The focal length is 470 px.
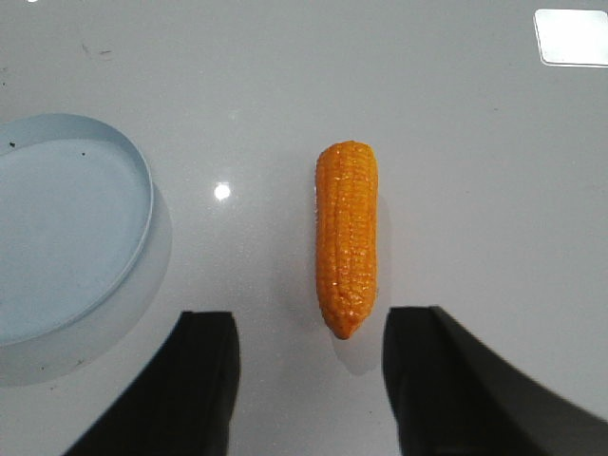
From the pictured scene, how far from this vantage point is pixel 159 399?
8.2 cm

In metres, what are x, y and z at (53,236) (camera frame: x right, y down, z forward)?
(-0.184, 0.014, 0.351)

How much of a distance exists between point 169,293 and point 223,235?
0.06 meters

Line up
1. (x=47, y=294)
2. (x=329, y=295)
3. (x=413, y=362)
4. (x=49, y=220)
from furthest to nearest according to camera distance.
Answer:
(x=49, y=220) → (x=47, y=294) → (x=329, y=295) → (x=413, y=362)

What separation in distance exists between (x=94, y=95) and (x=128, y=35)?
0.246 ft

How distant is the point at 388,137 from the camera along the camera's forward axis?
38.1cm

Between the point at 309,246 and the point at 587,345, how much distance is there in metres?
0.19

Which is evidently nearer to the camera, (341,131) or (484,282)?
(484,282)

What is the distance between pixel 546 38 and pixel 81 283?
438 millimetres

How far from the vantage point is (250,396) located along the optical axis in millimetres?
294

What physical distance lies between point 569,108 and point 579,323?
0.18 metres

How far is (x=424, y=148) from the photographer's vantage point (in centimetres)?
37.4

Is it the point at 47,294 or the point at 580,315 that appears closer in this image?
the point at 580,315

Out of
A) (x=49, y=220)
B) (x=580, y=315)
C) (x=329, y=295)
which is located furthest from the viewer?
(x=49, y=220)

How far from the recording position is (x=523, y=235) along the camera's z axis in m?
0.34

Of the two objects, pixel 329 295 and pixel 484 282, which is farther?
pixel 484 282

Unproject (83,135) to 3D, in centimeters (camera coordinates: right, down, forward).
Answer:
(-18.1, -6.8, 39.2)

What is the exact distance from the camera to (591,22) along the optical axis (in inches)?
16.93

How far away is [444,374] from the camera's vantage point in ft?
0.29

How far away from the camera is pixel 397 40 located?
430 millimetres

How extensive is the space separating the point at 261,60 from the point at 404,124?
0.14m

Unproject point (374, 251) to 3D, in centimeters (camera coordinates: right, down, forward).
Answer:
(4.7, 2.2, 29.9)

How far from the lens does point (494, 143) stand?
373 mm
